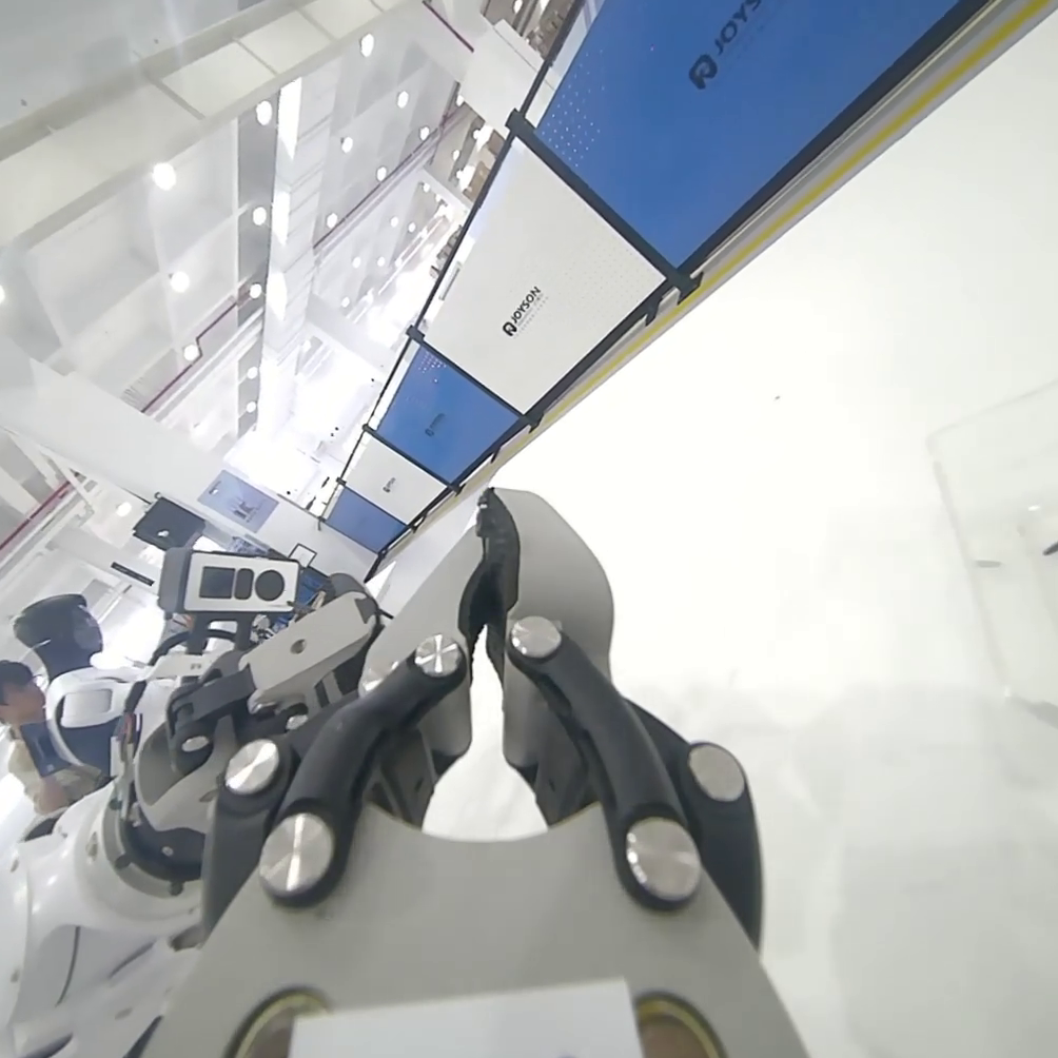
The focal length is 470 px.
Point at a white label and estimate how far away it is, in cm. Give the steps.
Position in the image: (537, 1049)
Edges: (291, 1046), (640, 1046)
Size in the image = 640 - 291 = 349 px
Physical size ≈ 3.2 cm
Depth = focal length * physical size / size in the image = 470 * 3.2 / 349 = 4.3 cm
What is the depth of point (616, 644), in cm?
29.1
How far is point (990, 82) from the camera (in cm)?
28.4
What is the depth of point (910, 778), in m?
0.14
